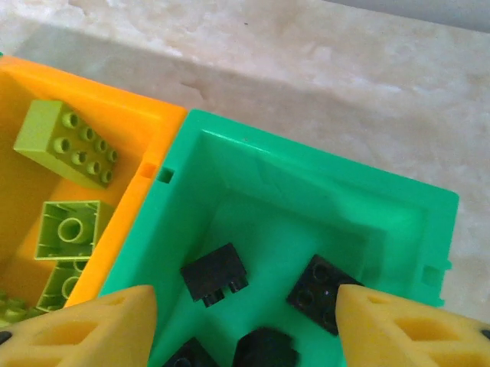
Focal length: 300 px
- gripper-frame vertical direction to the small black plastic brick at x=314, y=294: Down.
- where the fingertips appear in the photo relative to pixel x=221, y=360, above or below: Above.
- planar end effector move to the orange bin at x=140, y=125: Left 5.5 centimetres, up 3.3 centimetres.
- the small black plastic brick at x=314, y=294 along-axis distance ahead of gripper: 5.2 centimetres.
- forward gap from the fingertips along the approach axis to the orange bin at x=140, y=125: 8.8 centimetres.
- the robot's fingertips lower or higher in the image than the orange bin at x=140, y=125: Lower.
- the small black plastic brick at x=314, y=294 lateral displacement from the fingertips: Right 3.7 centimetres.
